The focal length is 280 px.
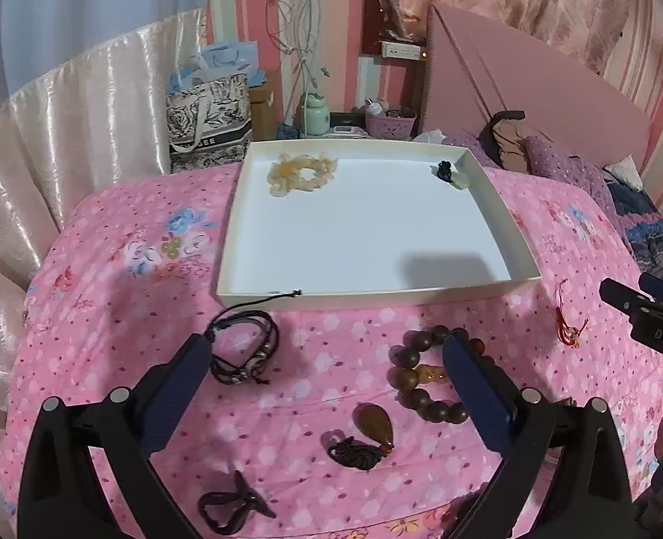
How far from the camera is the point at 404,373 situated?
0.218 metres

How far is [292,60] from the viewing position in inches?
32.60

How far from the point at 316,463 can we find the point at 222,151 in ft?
2.361

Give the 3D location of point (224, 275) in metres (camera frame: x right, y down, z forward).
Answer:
(-0.096, 0.006, 0.245)

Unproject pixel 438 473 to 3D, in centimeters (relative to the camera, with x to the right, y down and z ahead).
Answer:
(8.8, 16.7, 17.6)

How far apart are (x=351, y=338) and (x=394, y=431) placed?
0.297 ft

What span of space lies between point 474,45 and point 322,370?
1.138m

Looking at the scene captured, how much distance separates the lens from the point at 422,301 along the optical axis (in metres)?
0.259

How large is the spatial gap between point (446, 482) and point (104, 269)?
1.336 ft

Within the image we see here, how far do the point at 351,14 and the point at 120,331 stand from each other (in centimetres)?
109.2

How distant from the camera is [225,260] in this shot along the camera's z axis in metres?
0.251

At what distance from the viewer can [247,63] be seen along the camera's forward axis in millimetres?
753

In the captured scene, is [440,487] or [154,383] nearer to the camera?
[154,383]

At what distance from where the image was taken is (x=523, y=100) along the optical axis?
83.7 centimetres

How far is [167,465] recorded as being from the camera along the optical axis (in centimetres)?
16.4

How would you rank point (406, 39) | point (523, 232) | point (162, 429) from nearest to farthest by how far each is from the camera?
point (162, 429)
point (523, 232)
point (406, 39)

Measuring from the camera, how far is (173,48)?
577 mm

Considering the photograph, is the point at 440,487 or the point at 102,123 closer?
the point at 440,487

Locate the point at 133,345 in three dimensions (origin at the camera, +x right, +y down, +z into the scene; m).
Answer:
(-0.188, 0.075, 0.218)

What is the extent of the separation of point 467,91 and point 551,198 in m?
0.715

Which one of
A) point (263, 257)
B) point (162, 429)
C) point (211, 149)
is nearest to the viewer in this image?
point (162, 429)

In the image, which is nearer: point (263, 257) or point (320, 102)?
point (263, 257)

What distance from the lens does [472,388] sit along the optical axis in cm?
8.1
